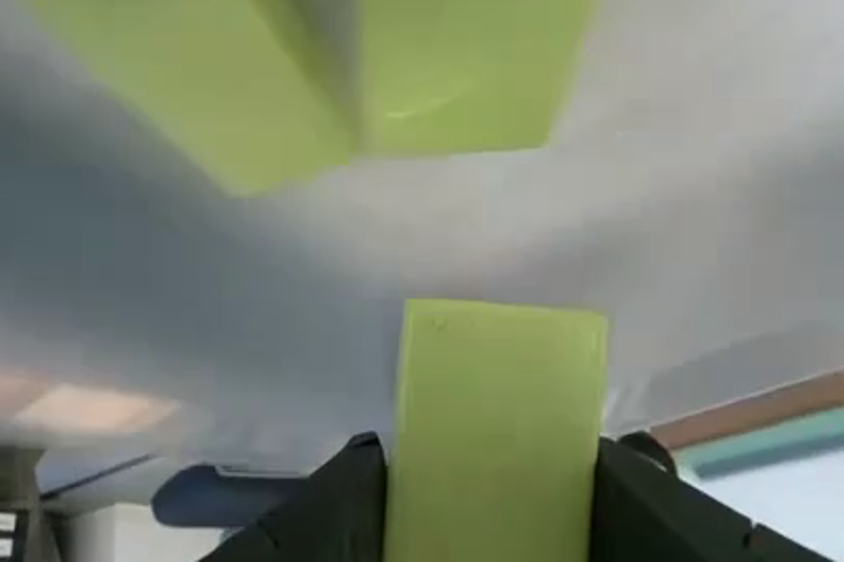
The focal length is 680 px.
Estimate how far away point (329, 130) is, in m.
0.118
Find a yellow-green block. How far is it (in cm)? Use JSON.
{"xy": [502, 385], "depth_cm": 8.9}
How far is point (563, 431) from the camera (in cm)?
8.9
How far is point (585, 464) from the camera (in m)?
0.094
